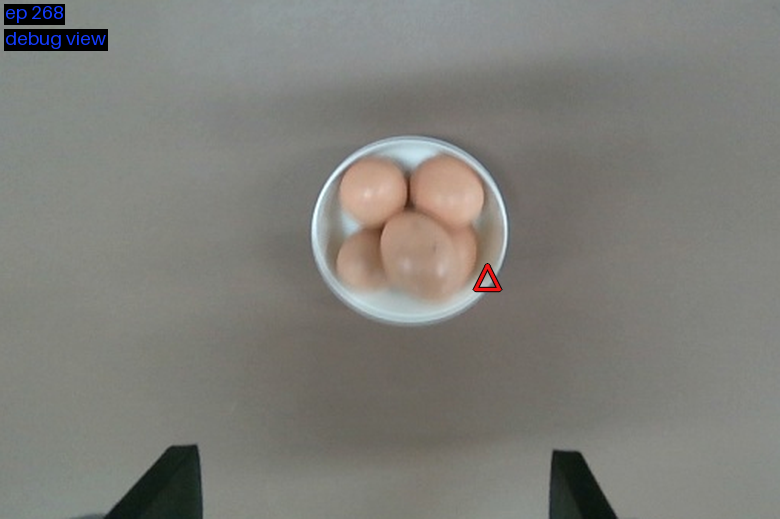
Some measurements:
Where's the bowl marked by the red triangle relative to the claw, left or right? right
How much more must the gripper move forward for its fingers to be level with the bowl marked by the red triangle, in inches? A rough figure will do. 8 inches
